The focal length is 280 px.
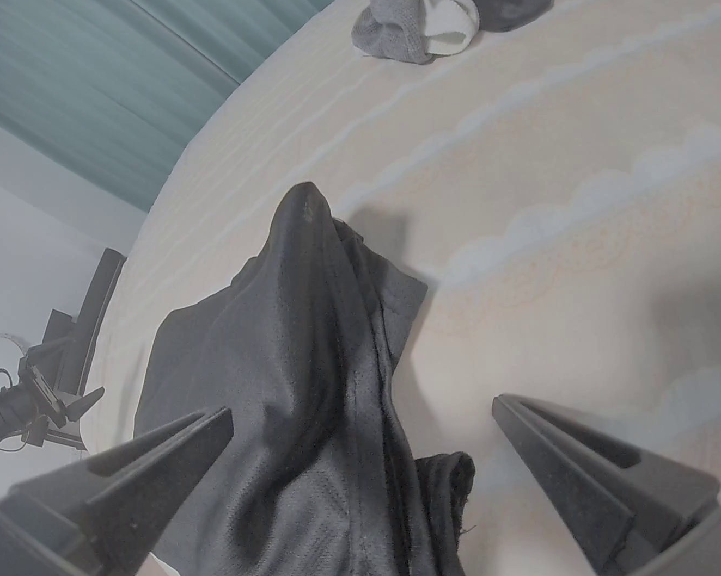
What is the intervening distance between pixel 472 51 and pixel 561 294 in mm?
183

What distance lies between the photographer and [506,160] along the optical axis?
112mm

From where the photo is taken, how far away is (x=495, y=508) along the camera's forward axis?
0.071m

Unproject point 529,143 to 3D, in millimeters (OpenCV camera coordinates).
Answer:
(78, -65, 107)

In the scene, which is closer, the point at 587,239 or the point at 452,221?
the point at 587,239

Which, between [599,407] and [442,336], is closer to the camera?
[599,407]

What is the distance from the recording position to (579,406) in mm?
68

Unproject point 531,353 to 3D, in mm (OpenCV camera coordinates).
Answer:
(56, 22, 83)

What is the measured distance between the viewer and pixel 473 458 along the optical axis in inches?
3.22

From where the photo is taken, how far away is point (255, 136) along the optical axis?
0.378 meters

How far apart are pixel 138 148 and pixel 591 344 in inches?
94.74

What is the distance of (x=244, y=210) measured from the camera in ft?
0.904

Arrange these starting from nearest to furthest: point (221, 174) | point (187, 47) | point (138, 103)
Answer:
point (221, 174) → point (187, 47) → point (138, 103)

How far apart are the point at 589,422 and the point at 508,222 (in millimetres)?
76

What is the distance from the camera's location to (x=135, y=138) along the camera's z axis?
1460 millimetres

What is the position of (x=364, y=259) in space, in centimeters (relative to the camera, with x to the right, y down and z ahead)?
(0.2, -1.3, 12.6)

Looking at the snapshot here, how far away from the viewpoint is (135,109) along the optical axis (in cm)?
126.8

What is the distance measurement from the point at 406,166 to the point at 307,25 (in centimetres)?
103.4

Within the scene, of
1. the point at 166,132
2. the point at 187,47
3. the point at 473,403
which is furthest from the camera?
the point at 166,132

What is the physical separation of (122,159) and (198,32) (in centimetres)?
118.3

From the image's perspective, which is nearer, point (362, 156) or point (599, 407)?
point (599, 407)

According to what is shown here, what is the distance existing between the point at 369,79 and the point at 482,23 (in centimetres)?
11.3

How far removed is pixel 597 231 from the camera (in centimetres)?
8.0
